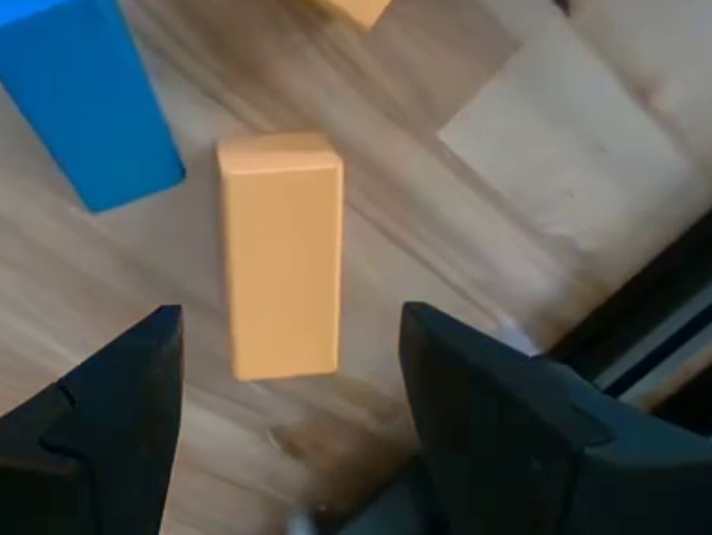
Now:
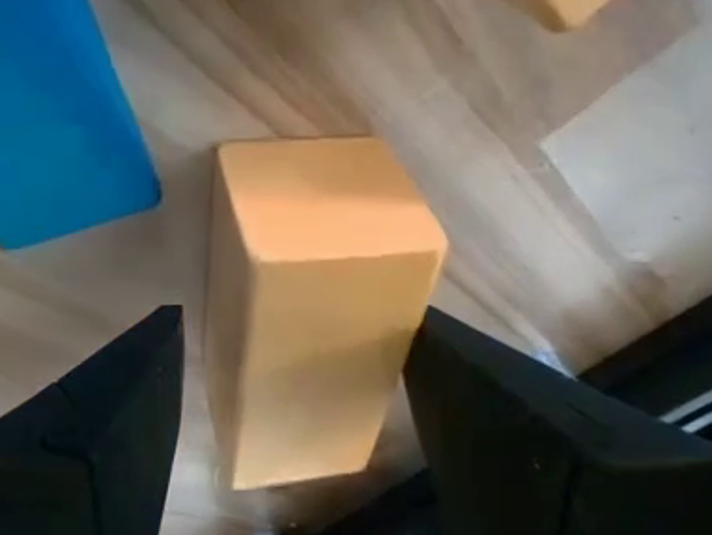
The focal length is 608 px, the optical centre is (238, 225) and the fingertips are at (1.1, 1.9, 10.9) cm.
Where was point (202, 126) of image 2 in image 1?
[207, 128]
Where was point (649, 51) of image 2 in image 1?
[493, 67]
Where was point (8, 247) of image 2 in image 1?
[95, 211]
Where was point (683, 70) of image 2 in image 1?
[524, 79]
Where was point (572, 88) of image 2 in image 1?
[447, 95]
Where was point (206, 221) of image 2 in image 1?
[214, 194]
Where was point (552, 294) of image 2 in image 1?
[499, 270]
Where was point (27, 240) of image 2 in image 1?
[107, 205]
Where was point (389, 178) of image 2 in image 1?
[318, 143]
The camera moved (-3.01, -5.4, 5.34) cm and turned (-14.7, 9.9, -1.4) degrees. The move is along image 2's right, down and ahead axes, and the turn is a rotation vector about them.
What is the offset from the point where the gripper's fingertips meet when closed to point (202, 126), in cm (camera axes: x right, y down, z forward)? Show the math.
Same point in image 1: (207, 128)
Lens distortion: small
Without the rotation = (207, 128) rotated by (14.7, -9.9, 1.4) degrees = (97, -50)
Parallax in y = -50 - 126 = -176 px
Pixels from centre = -50 - 225 = -275 px
Depth = (focal length × move down - pixels from centre × move ahead) / parallax = (608 × (-5.4) - (-275) × 5.34) / (-176) = (-3283.2 - (-1468.5)) / (-176) = -1814.7 / (-176) = 10.3 cm
Right of the camera = (x - centre x) × depth / focal length = (202 - 238) × 10.3 / 608 = -0.6 cm
Down from the camera = (y - centre y) × depth / focal length = (126 - 225) × 10.3 / 608 = -1.7 cm
From the fingertips = (right, down, depth) - fingertips = (-0.6, -1.7, 10.3) - (1.1, 1.9, 10.9) = (-1.7, -3.6, -0.6) cm
Between the fingers? no
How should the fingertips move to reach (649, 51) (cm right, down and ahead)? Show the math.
Same point in image 1: (493, 67)
Lens distortion: small
Without the rotation = (493, 67) rotated by (14.7, -9.9, 1.4) degrees = (401, -95)
Parallax in x = 401 - 649 = -248 px
Pixels from centre = 401 - 238 = 163 px
Depth = (focal length × move right - pixels from centre × move ahead) / parallax = (608 × (-3.01) - 163 × 5.34) / (-248) = (-1830.08 - 870.42) / (-248) = -2700.5 / (-248) = 10.9 cm
Right of the camera ≈ 7.5 cm
Down from the camera ≈ -3.2 cm
From the fingertips = (right, down, depth) - fingertips = (7.5, -3.2, 10.9) - (1.1, 1.9, 10.9) = (6.4, -5.1, 0.0) cm
Between the fingers? no
